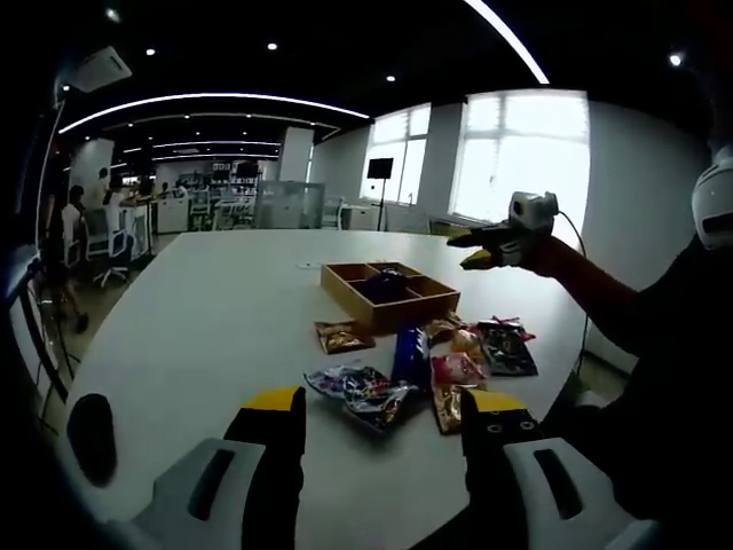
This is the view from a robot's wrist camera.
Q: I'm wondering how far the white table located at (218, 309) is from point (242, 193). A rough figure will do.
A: Approx. 5.5 m
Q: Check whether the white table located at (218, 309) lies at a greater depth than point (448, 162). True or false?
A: False
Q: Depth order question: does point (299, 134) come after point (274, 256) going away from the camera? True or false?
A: True
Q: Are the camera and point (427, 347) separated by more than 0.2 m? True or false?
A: True
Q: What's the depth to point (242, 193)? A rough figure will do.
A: Approx. 4.5 m
